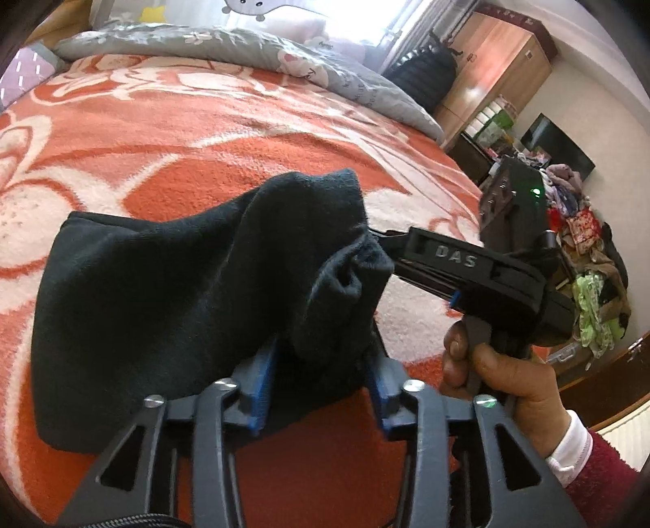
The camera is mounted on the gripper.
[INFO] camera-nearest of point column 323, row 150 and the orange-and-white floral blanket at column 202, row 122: The orange-and-white floral blanket at column 202, row 122
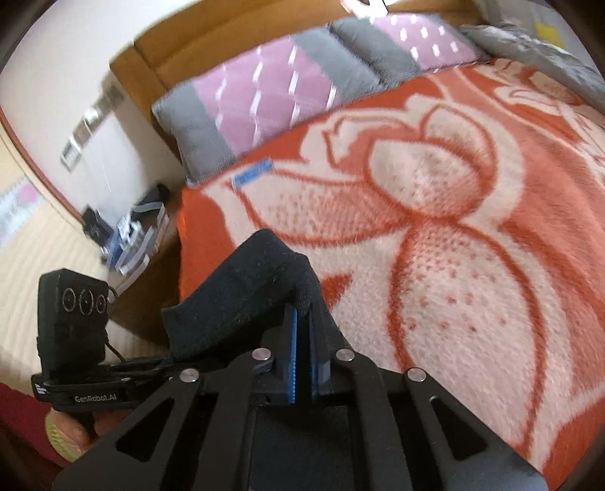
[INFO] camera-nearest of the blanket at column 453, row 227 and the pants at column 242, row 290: The pants
